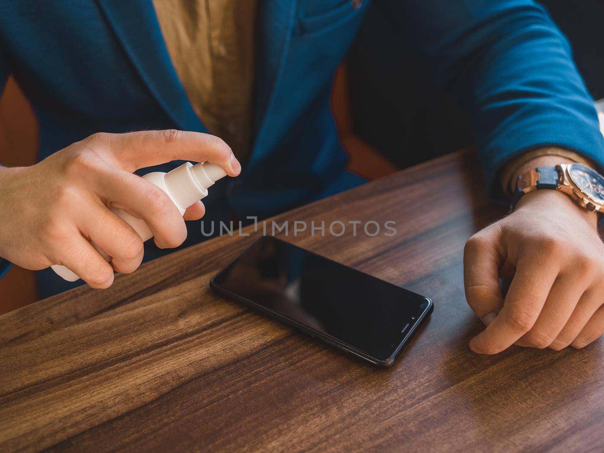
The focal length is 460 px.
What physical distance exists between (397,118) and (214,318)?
1103 mm

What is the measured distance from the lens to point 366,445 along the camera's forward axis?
13.6 inches

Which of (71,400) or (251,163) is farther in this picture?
(251,163)

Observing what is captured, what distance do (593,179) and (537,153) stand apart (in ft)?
0.23

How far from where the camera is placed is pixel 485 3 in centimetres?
70

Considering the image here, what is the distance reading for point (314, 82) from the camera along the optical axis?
793 millimetres

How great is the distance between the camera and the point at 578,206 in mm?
501

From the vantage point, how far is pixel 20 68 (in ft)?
2.15

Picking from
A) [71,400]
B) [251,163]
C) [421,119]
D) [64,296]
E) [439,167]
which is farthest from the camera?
[421,119]

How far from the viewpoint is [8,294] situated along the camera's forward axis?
2.79 feet

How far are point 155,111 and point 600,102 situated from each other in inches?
28.1

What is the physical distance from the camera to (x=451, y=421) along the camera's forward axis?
0.36 metres

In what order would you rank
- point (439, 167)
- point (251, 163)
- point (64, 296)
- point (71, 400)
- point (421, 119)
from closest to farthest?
point (71, 400)
point (64, 296)
point (439, 167)
point (251, 163)
point (421, 119)

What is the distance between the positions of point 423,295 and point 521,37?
0.47m

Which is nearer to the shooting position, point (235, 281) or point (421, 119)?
point (235, 281)

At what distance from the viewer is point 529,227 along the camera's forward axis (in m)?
0.45

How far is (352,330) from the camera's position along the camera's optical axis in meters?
0.43

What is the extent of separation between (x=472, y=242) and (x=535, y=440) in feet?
0.61

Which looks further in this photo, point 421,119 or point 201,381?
point 421,119

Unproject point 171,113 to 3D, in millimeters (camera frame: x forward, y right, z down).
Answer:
(670, -193, -166)

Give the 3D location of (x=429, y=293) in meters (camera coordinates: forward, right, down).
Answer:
(0.47, 0.13, 0.07)

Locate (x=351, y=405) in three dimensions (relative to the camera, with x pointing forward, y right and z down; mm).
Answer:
(371, 40, 146)

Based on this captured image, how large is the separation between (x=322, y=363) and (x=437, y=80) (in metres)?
0.60
